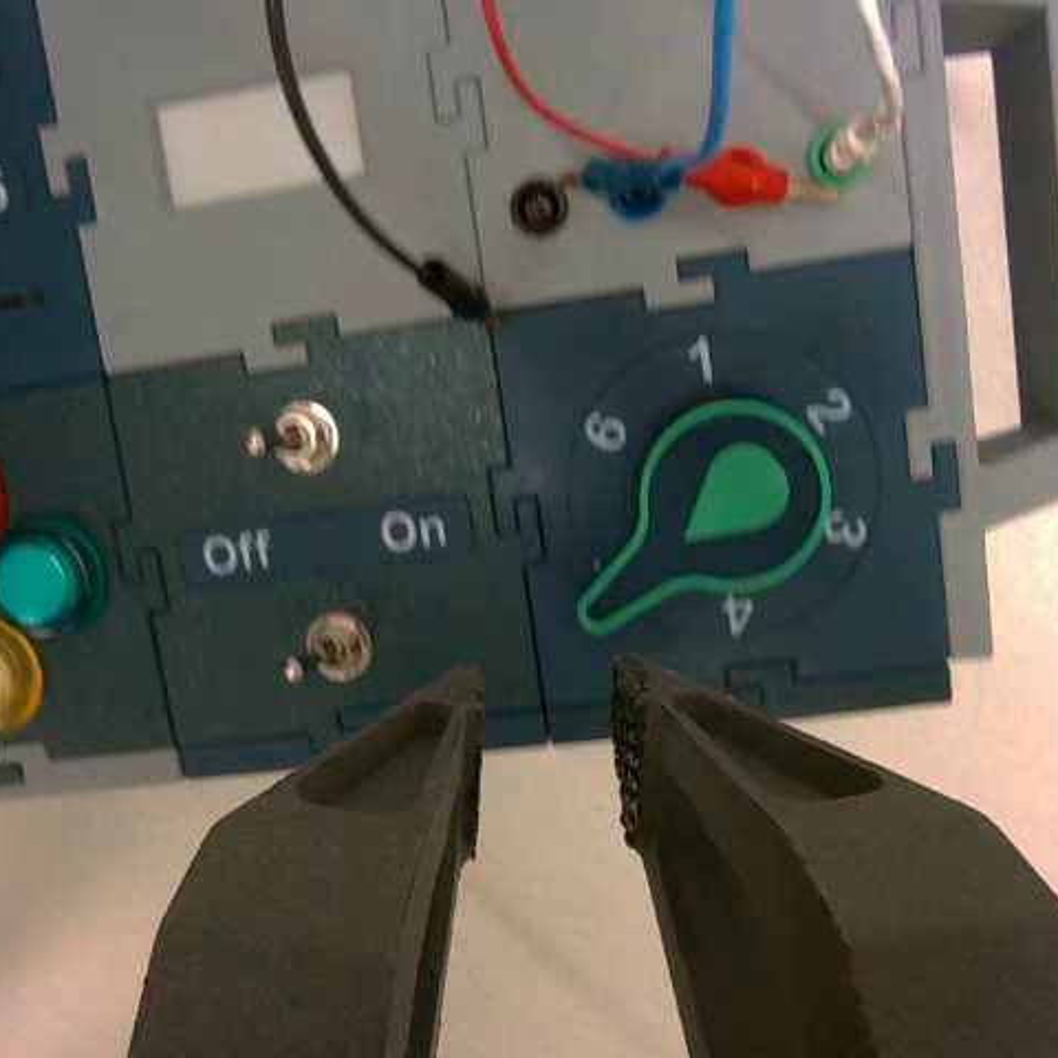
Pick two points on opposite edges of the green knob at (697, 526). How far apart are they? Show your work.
Actual size ≈ 3.9 cm
Edges: (635, 496), (793, 573)
Size in pixels = √((793 - 635)² + (573 - 496)²) = 176 px
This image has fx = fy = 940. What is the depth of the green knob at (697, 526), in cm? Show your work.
Depth = focal length · actual size / size in pixels = 940 · 3.9 / 176 = 20.8 cm
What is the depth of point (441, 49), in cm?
22.0
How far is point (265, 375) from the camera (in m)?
0.23
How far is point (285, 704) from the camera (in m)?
0.25
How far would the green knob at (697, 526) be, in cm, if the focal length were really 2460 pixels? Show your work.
Depth = focal length · actual size / size in pixels = 2460 · 3.9 / 176 = 54.5 cm
